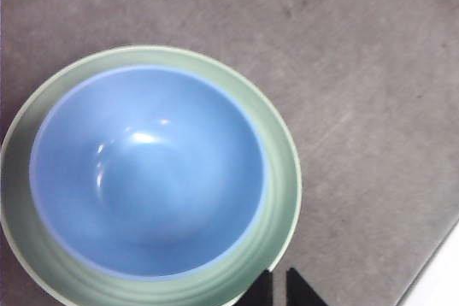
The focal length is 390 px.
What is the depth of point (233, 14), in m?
0.351
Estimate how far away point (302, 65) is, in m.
0.362
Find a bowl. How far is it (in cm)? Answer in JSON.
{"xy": [146, 171], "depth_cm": 29.1}
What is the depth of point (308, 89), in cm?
35.8
